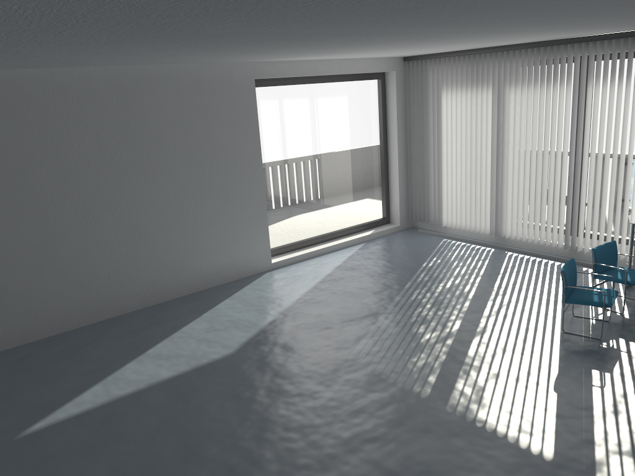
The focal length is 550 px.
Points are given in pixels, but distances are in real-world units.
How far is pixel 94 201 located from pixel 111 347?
1864mm

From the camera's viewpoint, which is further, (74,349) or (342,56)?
(342,56)

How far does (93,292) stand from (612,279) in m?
6.40

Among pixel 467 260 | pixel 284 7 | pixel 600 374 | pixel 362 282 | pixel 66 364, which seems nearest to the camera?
pixel 284 7

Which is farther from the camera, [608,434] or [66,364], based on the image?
[66,364]

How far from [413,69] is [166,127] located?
479 cm

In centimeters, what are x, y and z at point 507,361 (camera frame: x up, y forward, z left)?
(-124, 552, -191)

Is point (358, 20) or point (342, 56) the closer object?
point (358, 20)

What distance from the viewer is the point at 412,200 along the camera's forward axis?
10623 millimetres

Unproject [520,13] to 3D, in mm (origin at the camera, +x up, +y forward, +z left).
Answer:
(1641, 4013, -1482)

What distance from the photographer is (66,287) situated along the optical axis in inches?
272

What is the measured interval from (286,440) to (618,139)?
6.07m

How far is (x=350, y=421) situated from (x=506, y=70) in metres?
6.19

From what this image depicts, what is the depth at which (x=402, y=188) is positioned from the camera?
34.4 feet

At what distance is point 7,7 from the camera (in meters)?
2.35

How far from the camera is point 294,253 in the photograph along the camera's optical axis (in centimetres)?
927

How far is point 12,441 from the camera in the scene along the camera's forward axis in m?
4.77

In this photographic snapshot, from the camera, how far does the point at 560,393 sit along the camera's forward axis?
491 cm

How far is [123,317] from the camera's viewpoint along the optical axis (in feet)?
24.1

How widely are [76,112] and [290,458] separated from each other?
4.83 metres

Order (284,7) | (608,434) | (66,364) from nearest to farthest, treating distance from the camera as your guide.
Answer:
(284,7) < (608,434) < (66,364)

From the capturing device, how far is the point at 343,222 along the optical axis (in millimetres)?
10132

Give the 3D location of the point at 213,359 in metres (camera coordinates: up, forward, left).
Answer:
(-1.33, 5.99, 1.14)
